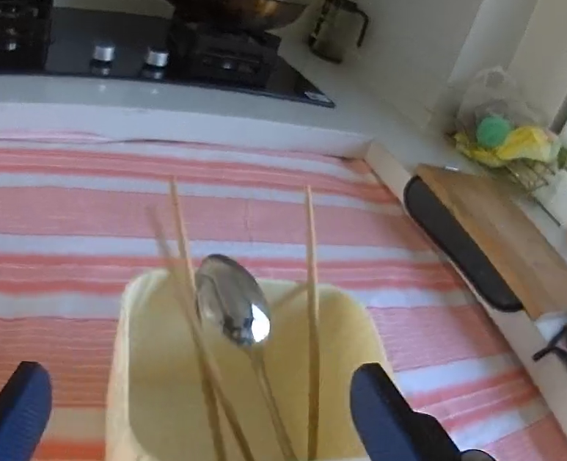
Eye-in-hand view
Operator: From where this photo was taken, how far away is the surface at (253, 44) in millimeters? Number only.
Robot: 818
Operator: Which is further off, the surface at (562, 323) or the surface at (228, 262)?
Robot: surface at (562, 323)
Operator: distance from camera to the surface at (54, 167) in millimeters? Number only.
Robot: 488
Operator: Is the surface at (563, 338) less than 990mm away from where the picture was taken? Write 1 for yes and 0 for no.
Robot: 1
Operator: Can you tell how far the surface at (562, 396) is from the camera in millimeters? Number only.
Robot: 455
